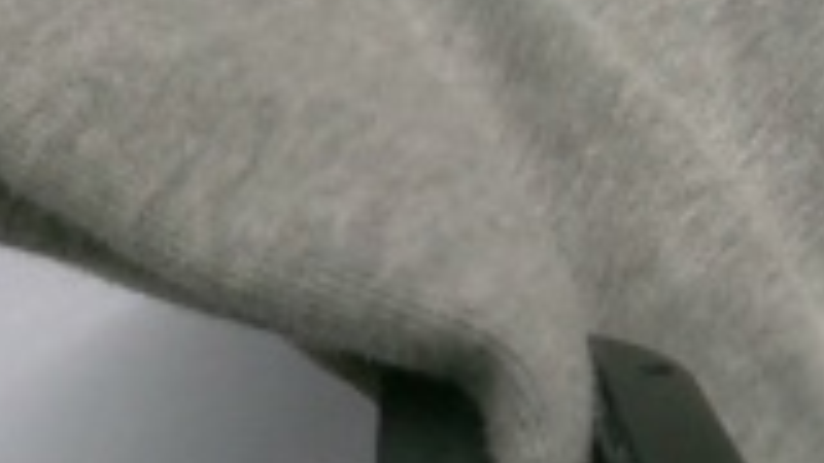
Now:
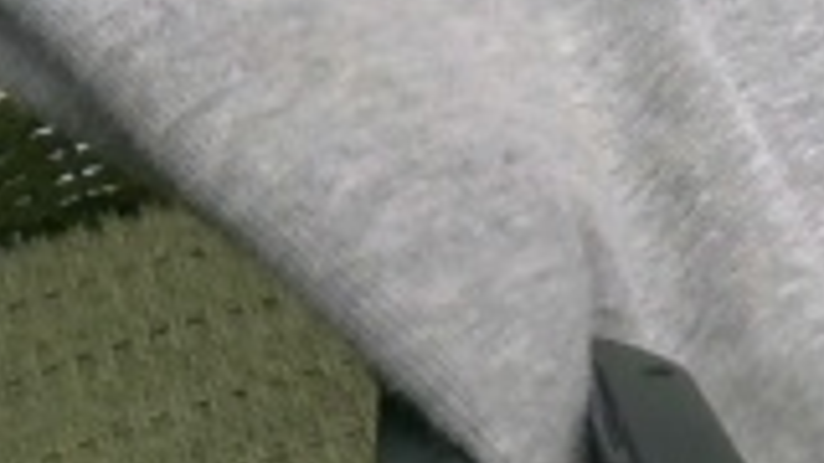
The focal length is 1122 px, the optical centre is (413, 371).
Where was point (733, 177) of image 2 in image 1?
moved
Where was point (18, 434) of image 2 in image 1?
out of view
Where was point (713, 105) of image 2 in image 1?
moved
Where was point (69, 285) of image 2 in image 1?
out of view
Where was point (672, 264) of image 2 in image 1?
moved
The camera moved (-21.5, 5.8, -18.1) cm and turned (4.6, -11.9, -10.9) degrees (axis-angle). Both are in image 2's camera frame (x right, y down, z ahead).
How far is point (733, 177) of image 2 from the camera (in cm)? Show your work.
In image 1: it moved, so can't triangulate
Estimated depth ≈ 10.2 cm
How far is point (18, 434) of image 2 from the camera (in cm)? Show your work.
In image 1: out of view, so can't triangulate
Estimated depth ≈ 34.9 cm
